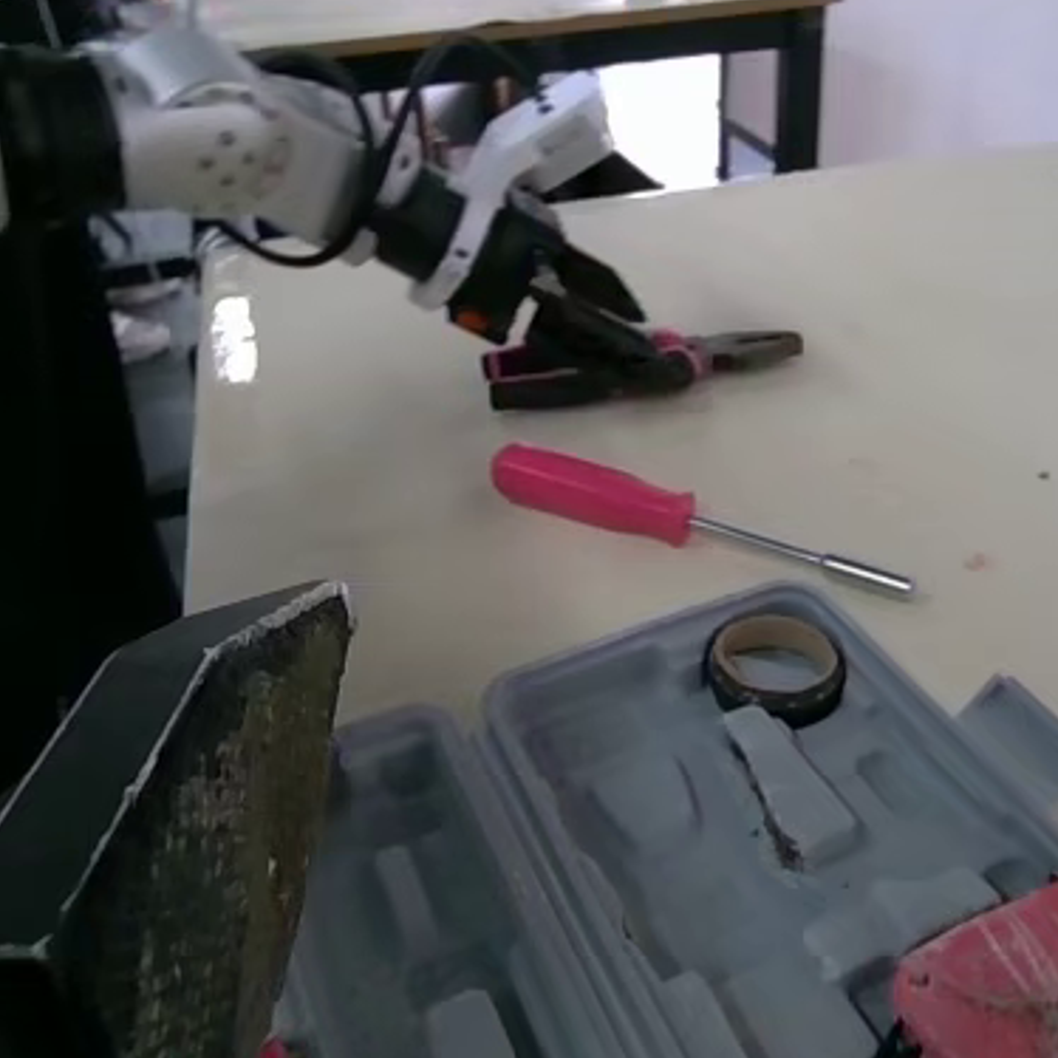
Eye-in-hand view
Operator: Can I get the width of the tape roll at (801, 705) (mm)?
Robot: 44 mm
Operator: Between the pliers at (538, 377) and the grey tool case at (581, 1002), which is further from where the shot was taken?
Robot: The pliers
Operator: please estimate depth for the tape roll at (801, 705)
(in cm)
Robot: 33.6 cm
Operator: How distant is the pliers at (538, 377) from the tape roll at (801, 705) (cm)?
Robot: 22.8 cm
